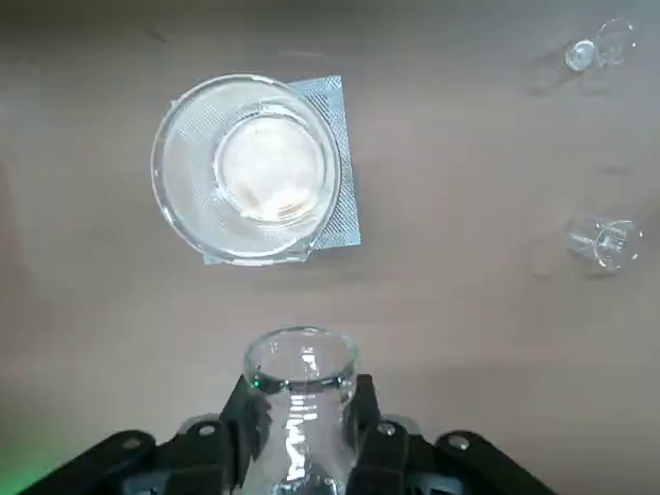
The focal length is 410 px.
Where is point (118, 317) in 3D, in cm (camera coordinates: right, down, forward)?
(-24.5, 8.1, 47.5)

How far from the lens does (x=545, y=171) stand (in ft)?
1.478

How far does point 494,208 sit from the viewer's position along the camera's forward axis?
458 mm

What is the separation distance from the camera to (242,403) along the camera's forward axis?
12.6cm

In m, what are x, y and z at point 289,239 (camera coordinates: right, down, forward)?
(-0.032, -0.006, 0.327)

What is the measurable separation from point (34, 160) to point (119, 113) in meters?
0.106

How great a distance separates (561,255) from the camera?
0.473 metres

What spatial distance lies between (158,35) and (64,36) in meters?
0.093

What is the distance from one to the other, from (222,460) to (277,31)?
41.4 centimetres

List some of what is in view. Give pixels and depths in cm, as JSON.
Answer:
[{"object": "conical flask", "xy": [299, 399], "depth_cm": 12.4}]

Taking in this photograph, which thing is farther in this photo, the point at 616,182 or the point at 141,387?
the point at 141,387

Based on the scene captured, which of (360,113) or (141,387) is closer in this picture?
(360,113)

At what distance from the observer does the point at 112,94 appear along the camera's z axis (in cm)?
42.1

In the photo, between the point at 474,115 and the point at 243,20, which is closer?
the point at 243,20

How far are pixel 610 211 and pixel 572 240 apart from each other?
5.2cm

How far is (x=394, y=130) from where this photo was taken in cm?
43.6

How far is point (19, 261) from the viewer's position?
45.7 centimetres

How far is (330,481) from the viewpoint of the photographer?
0.408 ft
